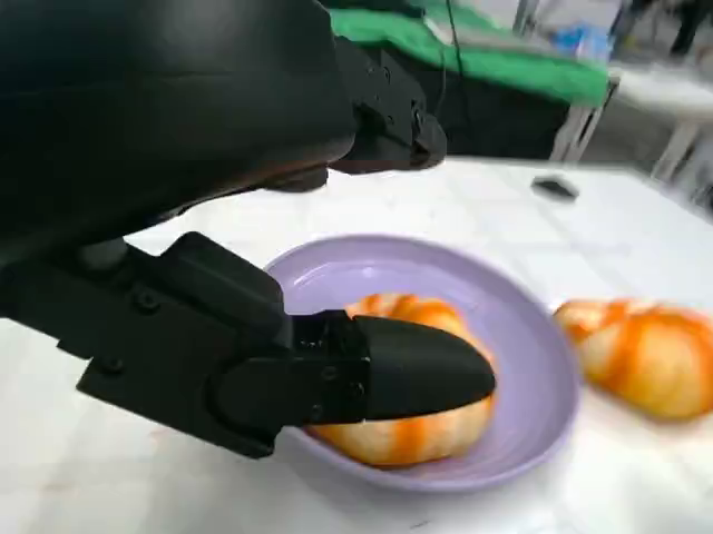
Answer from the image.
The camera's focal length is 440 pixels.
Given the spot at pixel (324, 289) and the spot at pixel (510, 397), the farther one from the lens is the spot at pixel (324, 289).
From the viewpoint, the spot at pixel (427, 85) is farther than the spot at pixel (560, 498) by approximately 554 millimeters.
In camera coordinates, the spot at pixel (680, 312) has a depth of 278 millimeters.
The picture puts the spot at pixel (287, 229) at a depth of 384 millimeters.
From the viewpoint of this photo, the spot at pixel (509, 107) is 804 millimeters away.
